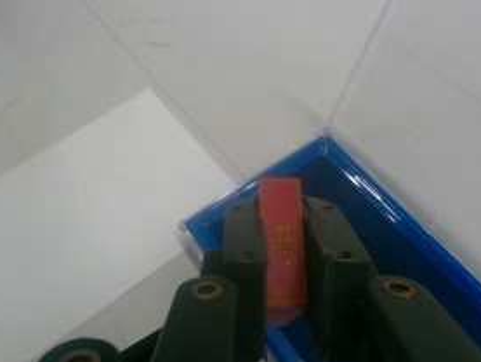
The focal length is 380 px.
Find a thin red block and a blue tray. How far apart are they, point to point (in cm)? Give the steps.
Thin red block: at (282, 242), depth ≈ 9.3 cm
Blue tray: at (434, 261), depth ≈ 15.4 cm
Difference in the image plane ≈ 7.0 cm
Depth difference = 15.4 − 9.3 = 6.1 cm
Total distance = √(difference in the image plane² + depth difference²) = √(7.0² + 6.1²) = 9.3 cm
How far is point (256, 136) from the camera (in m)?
0.212
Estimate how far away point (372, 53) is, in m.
0.235
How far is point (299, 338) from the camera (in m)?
0.144
